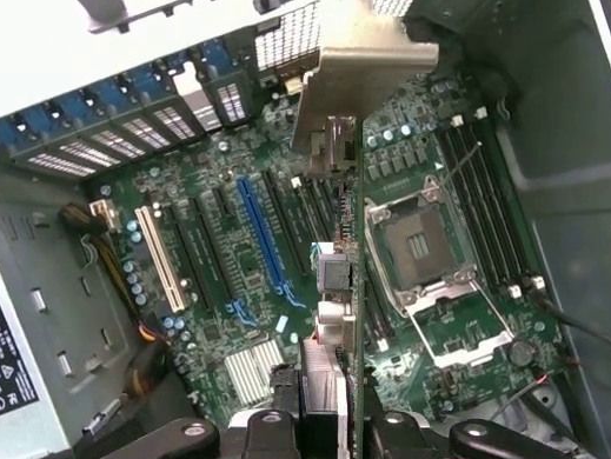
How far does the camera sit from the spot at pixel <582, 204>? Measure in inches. 12.4 inches
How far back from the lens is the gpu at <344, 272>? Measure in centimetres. 13.1 centimetres
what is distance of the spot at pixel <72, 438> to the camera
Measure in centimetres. 23.1 centimetres
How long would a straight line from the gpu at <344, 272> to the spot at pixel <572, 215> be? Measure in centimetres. 26.7 centimetres
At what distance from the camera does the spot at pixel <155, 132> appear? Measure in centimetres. 31.8 centimetres
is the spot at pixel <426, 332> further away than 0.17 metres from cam yes
